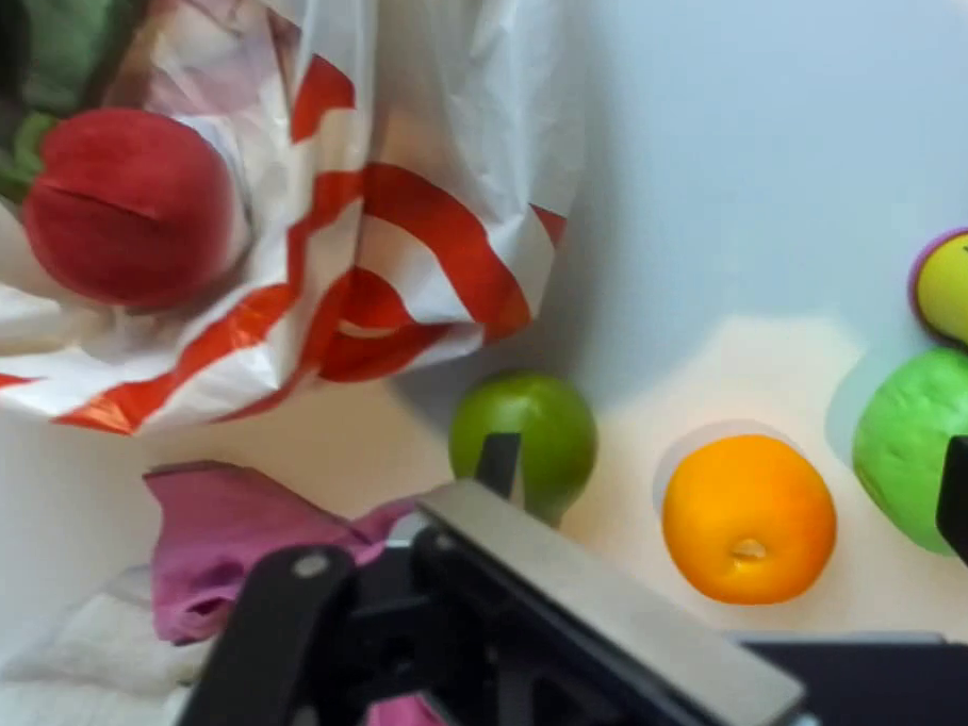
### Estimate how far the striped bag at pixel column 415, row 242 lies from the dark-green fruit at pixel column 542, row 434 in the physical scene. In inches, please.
Around 3.7in, point to point.

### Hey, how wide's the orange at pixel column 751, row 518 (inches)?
Probably around 3.0in.

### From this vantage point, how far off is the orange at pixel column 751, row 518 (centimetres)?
Around 32.7cm.

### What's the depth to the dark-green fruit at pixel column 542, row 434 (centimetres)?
Roughly 32.3cm from the viewpoint.

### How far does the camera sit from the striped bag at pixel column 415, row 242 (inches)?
Looks like 12.2in.

